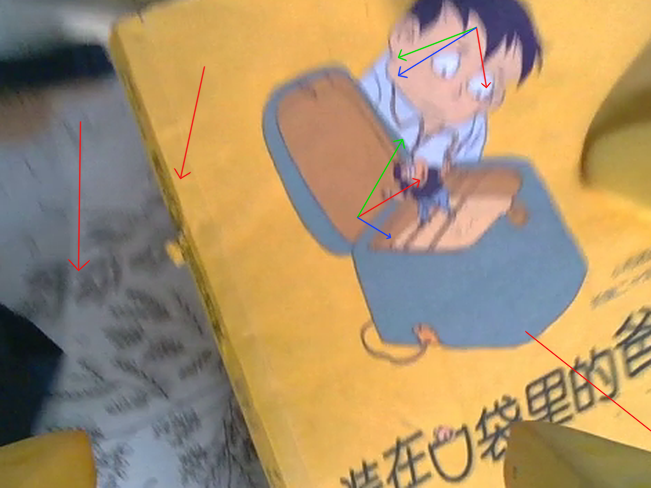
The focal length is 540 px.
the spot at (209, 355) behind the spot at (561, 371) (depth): 6.7 centimetres
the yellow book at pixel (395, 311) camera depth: 15.7 centimetres
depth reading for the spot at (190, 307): 23.2 centimetres
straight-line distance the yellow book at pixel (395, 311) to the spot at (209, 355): 10.3 centimetres
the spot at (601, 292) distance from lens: 16.1 centimetres
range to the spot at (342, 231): 15.6 centimetres
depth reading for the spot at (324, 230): 15.5 centimetres
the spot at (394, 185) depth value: 15.8 centimetres
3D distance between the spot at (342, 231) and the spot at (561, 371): 7.6 centimetres
